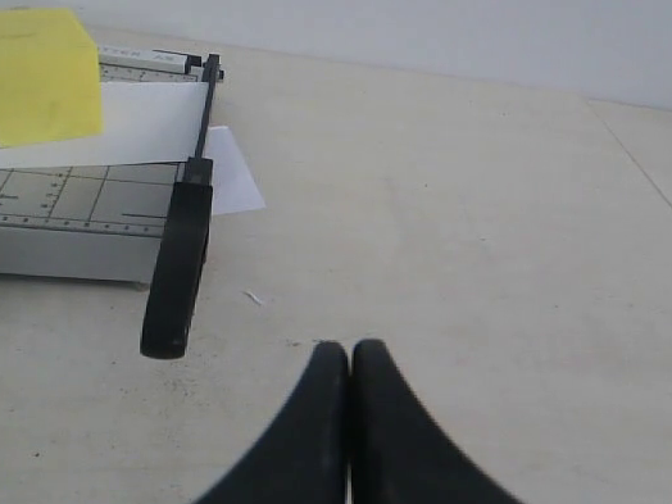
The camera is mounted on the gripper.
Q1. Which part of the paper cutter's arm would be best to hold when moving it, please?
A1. The thick black handle

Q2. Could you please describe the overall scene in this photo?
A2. A paper cutter with a black-handled arm stands at the left of a pale, lightly marked tabletop, with white paper on it and a yellow block-like object on top. Another piece of white paper sticks out to the right of the cutter's arm, and most of the table is empty. The dark tips of a gripper reach in from the bottom of the view.

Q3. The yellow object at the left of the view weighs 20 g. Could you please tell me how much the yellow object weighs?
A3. 20 g

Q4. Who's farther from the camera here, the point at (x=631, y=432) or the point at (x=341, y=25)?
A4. point at (x=341, y=25)

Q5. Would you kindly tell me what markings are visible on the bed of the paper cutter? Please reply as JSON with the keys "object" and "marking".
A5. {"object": "paper cutter bed", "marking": "dark ruled lines and small dots"}

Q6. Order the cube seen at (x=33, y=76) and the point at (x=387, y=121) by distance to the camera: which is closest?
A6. cube seen at (x=33, y=76)

